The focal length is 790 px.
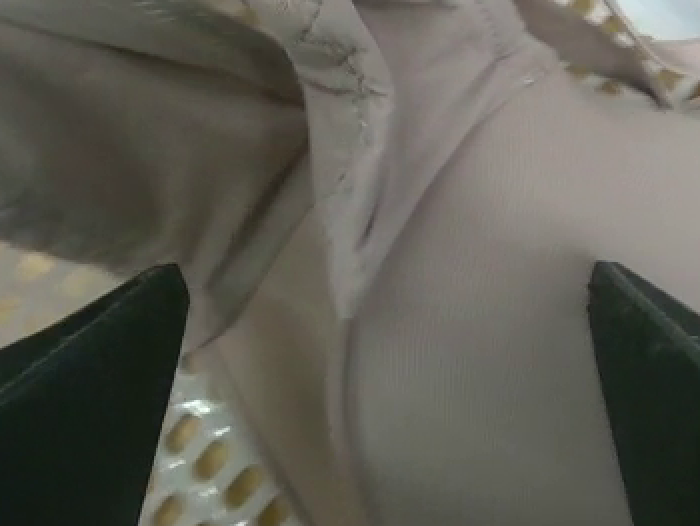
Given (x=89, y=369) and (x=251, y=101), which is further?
(x=251, y=101)

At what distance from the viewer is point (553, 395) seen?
0.499 ft

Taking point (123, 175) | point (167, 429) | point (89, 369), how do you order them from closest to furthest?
point (89, 369) → point (123, 175) → point (167, 429)

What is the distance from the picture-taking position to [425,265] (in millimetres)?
151

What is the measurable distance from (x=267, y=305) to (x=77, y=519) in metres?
0.064

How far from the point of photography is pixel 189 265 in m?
0.164

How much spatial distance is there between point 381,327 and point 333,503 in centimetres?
4.3

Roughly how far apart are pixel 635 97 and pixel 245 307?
0.096m

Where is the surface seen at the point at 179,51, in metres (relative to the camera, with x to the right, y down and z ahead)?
(-0.030, -0.038, 0.139)

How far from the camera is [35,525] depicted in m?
0.099

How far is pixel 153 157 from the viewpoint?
0.490ft

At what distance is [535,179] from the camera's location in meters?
0.151

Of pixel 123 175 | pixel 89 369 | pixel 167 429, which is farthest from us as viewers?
pixel 167 429

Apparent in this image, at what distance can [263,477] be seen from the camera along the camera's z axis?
18.6 cm

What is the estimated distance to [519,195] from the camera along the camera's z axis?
0.493 ft

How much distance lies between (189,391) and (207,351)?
0.059 ft

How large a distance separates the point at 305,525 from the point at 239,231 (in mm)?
69

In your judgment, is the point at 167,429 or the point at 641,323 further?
the point at 167,429

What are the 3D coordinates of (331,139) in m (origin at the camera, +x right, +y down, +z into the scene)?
(-0.003, -0.021, 0.130)

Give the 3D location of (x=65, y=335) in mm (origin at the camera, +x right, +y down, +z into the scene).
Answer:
(-39, 10, 112)

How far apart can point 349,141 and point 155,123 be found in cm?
4.0

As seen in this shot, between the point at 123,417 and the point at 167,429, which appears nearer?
the point at 123,417

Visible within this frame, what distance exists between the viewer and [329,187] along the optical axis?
0.132 metres
